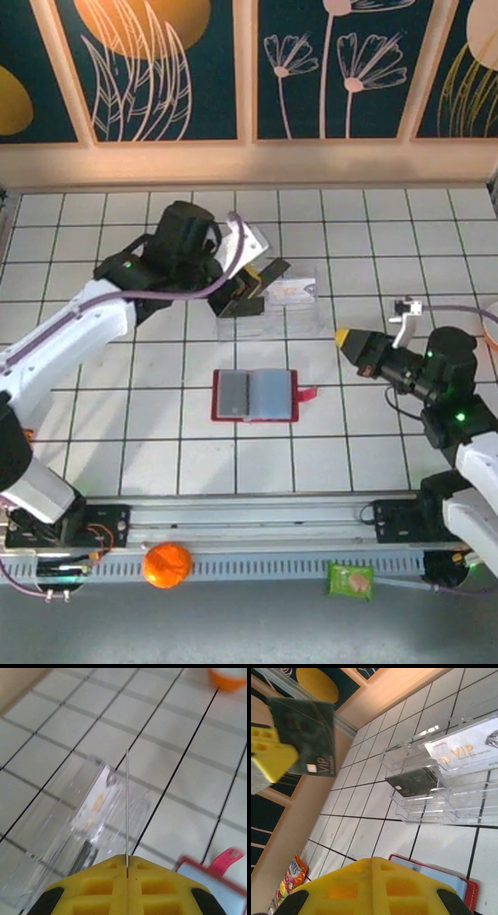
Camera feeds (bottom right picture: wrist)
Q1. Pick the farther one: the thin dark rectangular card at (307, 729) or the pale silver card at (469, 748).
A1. pale silver card

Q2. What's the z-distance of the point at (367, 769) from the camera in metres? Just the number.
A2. 0.614

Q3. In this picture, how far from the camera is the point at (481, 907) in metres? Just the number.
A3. 0.221

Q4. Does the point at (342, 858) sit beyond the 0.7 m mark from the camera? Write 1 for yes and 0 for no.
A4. 0

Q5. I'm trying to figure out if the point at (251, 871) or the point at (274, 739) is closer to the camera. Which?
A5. point at (274, 739)

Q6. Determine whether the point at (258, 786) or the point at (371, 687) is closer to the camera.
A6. point at (258, 786)

